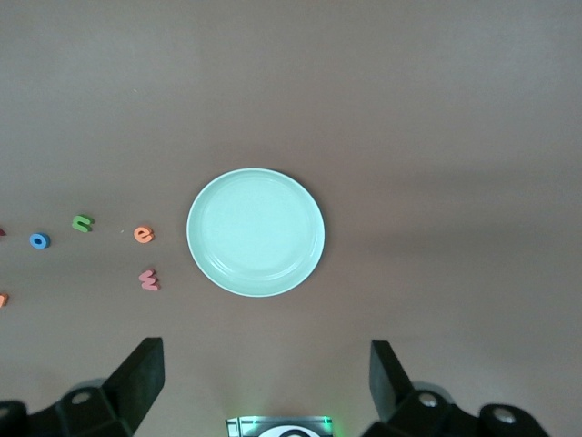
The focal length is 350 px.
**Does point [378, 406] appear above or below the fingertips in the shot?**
Below.

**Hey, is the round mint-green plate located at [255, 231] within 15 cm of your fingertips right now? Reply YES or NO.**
NO.

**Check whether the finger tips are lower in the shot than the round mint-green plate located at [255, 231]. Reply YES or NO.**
YES.

